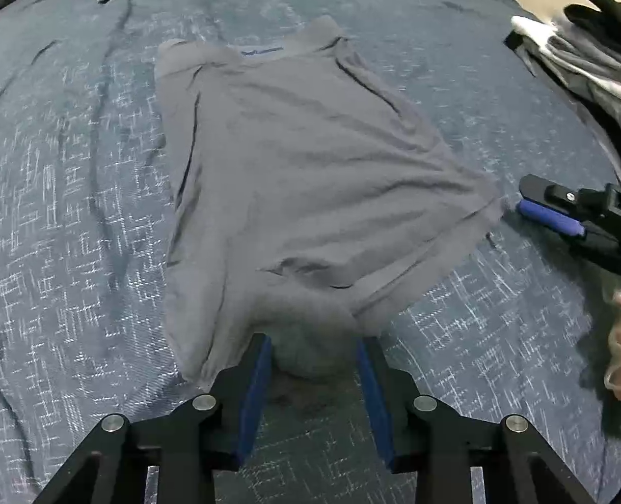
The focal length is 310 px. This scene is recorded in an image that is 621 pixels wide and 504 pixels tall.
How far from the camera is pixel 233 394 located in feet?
0.265

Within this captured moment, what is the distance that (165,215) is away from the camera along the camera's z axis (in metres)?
0.164

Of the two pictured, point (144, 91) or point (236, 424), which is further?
point (144, 91)

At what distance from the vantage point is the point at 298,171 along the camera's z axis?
18.9 centimetres

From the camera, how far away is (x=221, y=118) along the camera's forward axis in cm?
19.5

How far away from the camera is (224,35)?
9.58 inches

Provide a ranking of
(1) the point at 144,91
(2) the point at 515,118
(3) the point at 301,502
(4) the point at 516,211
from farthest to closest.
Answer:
(2) the point at 515,118 > (4) the point at 516,211 > (1) the point at 144,91 > (3) the point at 301,502

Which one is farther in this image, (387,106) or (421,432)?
(387,106)

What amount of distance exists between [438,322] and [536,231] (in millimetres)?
135

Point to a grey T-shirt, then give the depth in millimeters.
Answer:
[306,162], 193 millimeters

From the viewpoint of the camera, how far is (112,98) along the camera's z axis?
187 mm

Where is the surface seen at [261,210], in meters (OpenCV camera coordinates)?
(-0.027, -0.023, 0.175)

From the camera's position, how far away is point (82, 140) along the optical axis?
0.551 ft

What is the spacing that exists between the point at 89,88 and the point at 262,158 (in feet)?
0.565

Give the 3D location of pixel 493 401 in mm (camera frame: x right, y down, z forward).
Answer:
(106, 86, 146)

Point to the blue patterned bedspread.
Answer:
(37, 229)

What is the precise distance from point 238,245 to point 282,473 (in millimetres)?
118

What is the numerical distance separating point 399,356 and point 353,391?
0.105 feet

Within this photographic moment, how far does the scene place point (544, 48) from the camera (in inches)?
12.42
